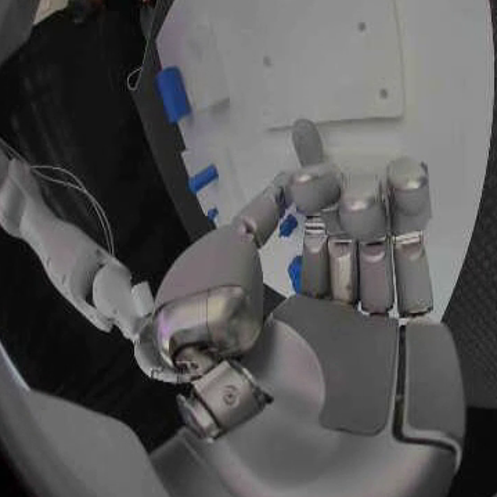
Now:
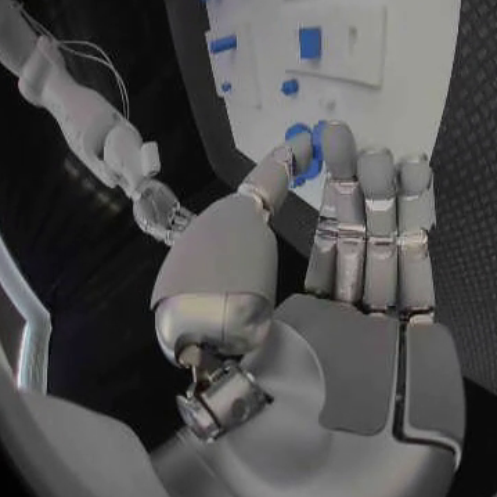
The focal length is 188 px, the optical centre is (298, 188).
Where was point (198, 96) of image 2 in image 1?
[184, 206]
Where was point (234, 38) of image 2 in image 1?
[214, 168]
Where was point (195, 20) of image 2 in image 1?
[169, 134]
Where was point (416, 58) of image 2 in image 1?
[436, 199]
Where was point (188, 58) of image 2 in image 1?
[168, 169]
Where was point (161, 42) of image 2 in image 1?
[138, 149]
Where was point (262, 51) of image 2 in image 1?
[249, 185]
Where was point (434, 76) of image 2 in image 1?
[456, 213]
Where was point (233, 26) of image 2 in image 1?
[211, 156]
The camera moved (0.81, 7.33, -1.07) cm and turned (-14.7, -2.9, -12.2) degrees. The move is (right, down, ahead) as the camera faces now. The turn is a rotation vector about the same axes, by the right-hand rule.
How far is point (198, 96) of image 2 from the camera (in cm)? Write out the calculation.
In image 1: (184, 206)
Lens distortion: too large to triangulate
Depth ≈ 49.3 cm
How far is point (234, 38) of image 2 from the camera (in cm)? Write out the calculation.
In image 1: (214, 168)
Lens distortion: too large to triangulate
Depth ≈ 22.0 cm
